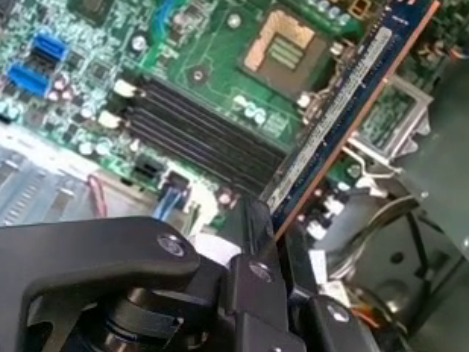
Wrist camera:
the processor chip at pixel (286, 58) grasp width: 4.5 cm
